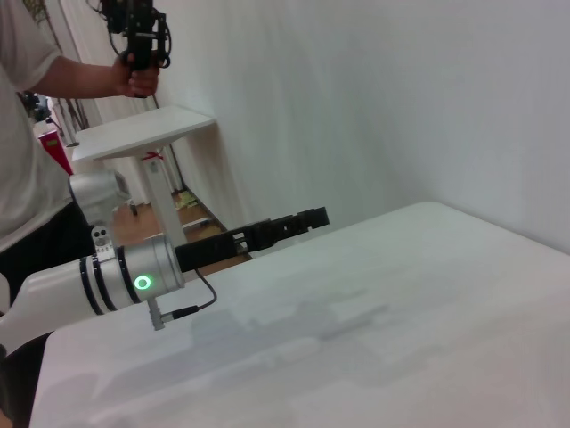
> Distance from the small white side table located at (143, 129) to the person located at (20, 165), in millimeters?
1194 mm
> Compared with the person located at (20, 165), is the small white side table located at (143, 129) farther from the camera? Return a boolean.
True
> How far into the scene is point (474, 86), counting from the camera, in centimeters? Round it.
68 cm
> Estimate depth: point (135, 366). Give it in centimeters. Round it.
59 cm
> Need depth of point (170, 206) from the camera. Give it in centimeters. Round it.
207 cm
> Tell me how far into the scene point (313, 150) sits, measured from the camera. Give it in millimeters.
1207 mm
